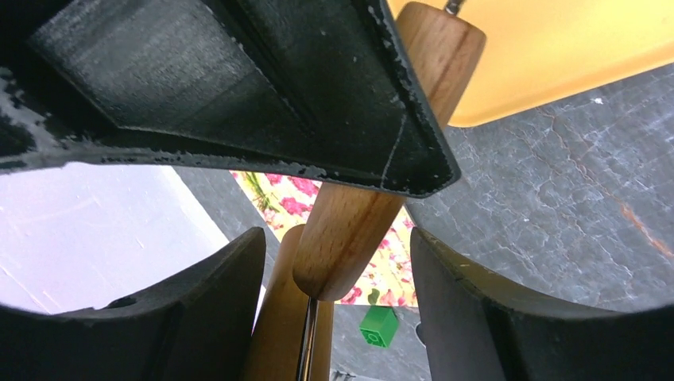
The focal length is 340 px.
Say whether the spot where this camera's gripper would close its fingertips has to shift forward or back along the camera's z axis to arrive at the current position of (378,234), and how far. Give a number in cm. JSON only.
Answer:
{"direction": "back", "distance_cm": 5.0}

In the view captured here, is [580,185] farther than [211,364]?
Yes

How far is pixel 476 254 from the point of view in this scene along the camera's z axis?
32.8 cm

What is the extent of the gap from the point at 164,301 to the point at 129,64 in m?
0.048

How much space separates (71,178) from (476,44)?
57.8 centimetres

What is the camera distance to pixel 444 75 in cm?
7.6

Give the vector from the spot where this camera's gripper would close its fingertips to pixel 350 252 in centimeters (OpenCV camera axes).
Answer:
(0.4, -0.1, -4.9)

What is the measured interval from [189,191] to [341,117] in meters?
0.555

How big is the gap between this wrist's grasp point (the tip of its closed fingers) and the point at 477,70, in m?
0.163

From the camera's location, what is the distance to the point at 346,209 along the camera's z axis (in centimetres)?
9.4

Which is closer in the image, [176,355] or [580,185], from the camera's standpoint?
[176,355]

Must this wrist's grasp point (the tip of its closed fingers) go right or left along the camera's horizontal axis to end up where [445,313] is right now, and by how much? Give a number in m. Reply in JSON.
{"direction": "right", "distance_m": 0.032}

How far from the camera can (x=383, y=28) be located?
6.2 cm

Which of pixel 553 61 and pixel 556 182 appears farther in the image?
pixel 556 182

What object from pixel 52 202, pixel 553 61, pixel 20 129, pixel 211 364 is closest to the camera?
pixel 20 129

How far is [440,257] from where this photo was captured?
107 mm

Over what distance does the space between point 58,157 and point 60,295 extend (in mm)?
525

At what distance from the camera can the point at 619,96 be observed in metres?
0.205

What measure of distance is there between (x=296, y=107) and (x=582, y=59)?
0.209m

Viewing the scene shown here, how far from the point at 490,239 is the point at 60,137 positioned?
31.5 centimetres

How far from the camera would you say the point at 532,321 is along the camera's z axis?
0.055 m

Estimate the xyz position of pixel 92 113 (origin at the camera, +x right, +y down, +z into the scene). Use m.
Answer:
(-0.047, -0.015, 0.064)

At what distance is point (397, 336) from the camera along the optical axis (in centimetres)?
48.0

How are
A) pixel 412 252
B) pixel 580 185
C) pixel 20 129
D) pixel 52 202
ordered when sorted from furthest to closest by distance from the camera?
pixel 52 202, pixel 580 185, pixel 412 252, pixel 20 129

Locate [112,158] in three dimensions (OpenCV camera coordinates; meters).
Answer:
(-0.043, -0.006, 0.064)

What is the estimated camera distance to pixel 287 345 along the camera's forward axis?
0.345 ft

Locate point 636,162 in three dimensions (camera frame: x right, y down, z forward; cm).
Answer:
(18.9, -1.9, 21.9)
